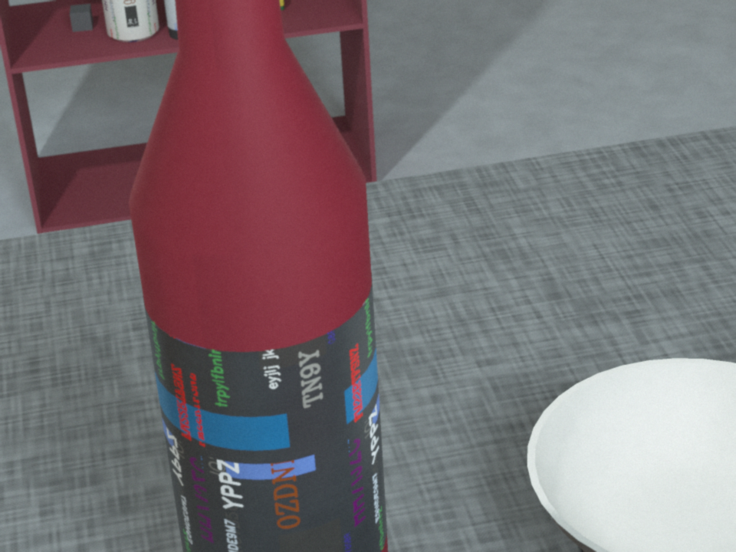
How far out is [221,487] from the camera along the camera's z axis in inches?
20.71

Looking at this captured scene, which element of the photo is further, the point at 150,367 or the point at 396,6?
the point at 396,6

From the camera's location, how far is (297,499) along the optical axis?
0.53 m

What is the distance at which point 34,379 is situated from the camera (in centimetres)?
73.9

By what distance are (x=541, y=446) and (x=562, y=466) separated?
1.5cm

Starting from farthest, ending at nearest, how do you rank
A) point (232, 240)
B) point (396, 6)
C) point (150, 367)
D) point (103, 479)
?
1. point (396, 6)
2. point (150, 367)
3. point (103, 479)
4. point (232, 240)

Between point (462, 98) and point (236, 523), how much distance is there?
6.908 ft

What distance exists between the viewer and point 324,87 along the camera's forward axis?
104.51 inches

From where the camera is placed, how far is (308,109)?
1.567 ft

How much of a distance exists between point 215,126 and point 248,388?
0.285 feet

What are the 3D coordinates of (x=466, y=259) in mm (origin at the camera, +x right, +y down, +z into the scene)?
(50, -8, 806)

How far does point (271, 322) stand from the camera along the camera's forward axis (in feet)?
1.60

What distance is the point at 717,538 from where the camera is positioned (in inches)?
24.42

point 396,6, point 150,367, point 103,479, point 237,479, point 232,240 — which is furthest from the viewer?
point 396,6

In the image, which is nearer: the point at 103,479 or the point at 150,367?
the point at 103,479

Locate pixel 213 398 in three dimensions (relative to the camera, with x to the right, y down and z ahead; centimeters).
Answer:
(-5.0, 3.9, 50.5)

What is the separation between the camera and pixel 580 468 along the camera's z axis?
646 millimetres

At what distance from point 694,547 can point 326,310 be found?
0.21 metres

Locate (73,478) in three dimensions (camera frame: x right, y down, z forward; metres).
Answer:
(-0.126, 0.087, 0.678)

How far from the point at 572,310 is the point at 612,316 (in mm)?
20

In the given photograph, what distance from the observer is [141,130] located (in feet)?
8.39

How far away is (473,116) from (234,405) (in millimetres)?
2070

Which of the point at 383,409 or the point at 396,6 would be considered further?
the point at 396,6
